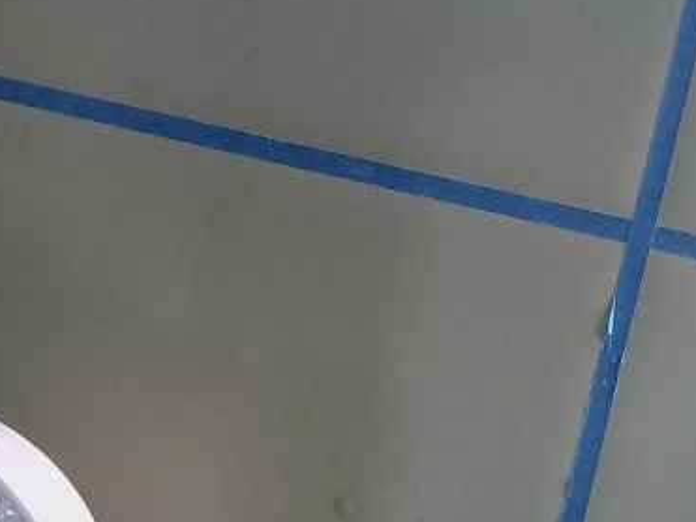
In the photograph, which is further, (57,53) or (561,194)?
(57,53)

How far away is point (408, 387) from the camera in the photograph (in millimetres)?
370

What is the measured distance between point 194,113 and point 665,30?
203 mm

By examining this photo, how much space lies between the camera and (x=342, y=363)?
37.3 cm

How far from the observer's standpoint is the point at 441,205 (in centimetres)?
36.6

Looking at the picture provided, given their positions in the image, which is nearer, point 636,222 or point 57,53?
point 636,222

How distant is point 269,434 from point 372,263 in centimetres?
8.6

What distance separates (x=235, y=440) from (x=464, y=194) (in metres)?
0.144

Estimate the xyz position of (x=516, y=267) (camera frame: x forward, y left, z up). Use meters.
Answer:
(0.363, -0.072, -0.003)

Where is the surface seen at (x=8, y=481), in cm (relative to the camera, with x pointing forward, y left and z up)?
(29.0, 10.8, -7.0)

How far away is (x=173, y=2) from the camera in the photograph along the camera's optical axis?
379 mm

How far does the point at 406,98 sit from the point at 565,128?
69 millimetres

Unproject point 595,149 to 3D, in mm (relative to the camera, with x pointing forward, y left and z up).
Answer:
(358, -104, 47)

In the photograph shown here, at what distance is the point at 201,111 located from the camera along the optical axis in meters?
0.378

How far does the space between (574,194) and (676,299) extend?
0.203ft

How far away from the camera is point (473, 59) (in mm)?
363

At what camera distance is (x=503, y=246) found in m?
0.363

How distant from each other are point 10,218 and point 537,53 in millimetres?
236

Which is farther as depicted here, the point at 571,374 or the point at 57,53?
the point at 57,53

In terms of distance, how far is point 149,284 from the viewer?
383mm

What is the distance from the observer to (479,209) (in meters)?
0.364
